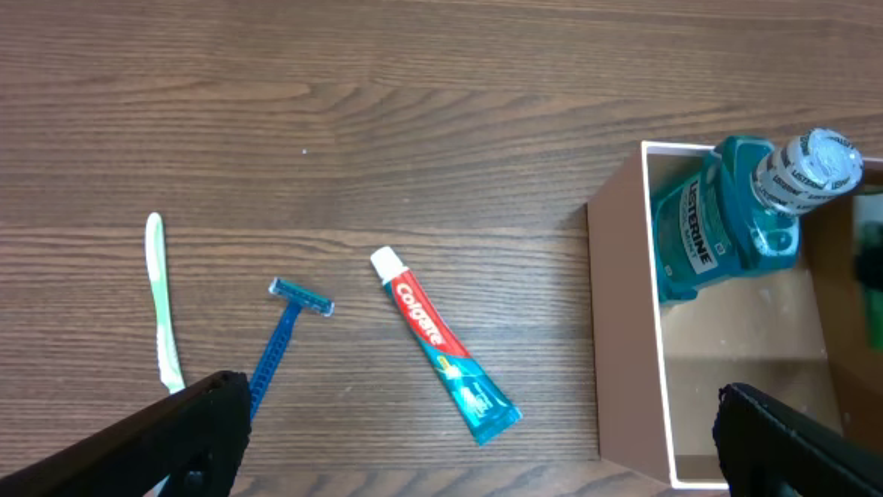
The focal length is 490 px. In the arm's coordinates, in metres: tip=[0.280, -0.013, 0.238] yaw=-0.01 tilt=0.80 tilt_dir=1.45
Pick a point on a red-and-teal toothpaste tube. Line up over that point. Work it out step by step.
Red-and-teal toothpaste tube: pixel (490, 413)
Where the gripper would land: (433, 397)
Offset right in the image ≈ 0.036 m
Offset up in the image ≈ -0.010 m
Image right, in the arm's axes = (cos(yaw), sin(yaw)) = (cos(-0.01), sin(-0.01)) = (1.000, -0.010)
Image up, in the arm's axes = (-sin(yaw), cos(yaw)) = (0.010, 1.000)
Move = offset right × image right + offset up × image up = 0.036 × (1.000, -0.010) + (-0.010) × (0.010, 1.000) = (0.036, -0.010) m
Target = tip + move = (0.280, -0.013) + (0.036, -0.010) = (0.316, -0.023) m
Distance to move = √(0.036² + (-0.010)²) = 0.037 m
Lined up before moving (within 0.02 m)? 0.037 ≥ 0.02, so no
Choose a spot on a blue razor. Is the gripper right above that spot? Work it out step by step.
Blue razor: pixel (300, 298)
Where the gripper would land: (433, 397)
Offset right in the image ≈ -0.090 m
Offset up in the image ≈ 0.059 m
Image right, in the arm's axes = (cos(yaw), sin(yaw)) = (cos(-0.01), sin(-0.01)) = (1.000, -0.010)
Image up, in the arm's axes = (-sin(yaw), cos(yaw)) = (0.010, 1.000)
Move = offset right × image right + offset up × image up = -0.090 × (1.000, -0.010) + 0.059 × (0.010, 1.000) = (-0.089, 0.060) m
Target = tip + move = (0.280, -0.013) + (-0.089, 0.060) = (0.191, 0.047) m
Distance to move = √((-0.089)² + 0.060²) = 0.107 m
Lined up (within 0.02 m)? 0.107 ≥ 0.02, so no
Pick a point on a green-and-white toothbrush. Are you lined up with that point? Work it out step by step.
Green-and-white toothbrush: pixel (169, 368)
Where the gripper would land: (433, 397)
Offset right in the image ≈ -0.167 m
Offset up in the image ≈ 0.014 m
Image right, in the arm's axes = (cos(yaw), sin(yaw)) = (cos(-0.01), sin(-0.01)) = (1.000, -0.010)
Image up, in the arm's axes = (-sin(yaw), cos(yaw)) = (0.010, 1.000)
Move = offset right × image right + offset up × image up = -0.167 × (1.000, -0.010) + 0.014 × (0.010, 1.000) = (-0.167, 0.016) m
Target = tip + move = (0.280, -0.013) + (-0.167, 0.016) = (0.113, 0.003) m
Distance to move = √((-0.167)² + 0.016²) = 0.168 m
Lined up (within 0.02 m)? 0.168 ≥ 0.02, so no
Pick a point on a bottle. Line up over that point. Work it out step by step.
Bottle: pixel (728, 213)
Where the gripper would land: (433, 397)
Offset right in the image ≈ 0.142 m
Offset up in the image ≈ 0.091 m
Image right, in the arm's axes = (cos(yaw), sin(yaw)) = (cos(-0.01), sin(-0.01)) = (1.000, -0.010)
Image up, in the arm's axes = (-sin(yaw), cos(yaw)) = (0.010, 1.000)
Move = offset right × image right + offset up × image up = 0.142 × (1.000, -0.010) + 0.091 × (0.010, 1.000) = (0.143, 0.090) m
Target = tip + move = (0.280, -0.013) + (0.143, 0.090) = (0.423, 0.077) m
Distance to move = √(0.143² + 0.090²) = 0.169 m
Lined up before moving (within 0.02 m)? 0.169 ≥ 0.02, so no
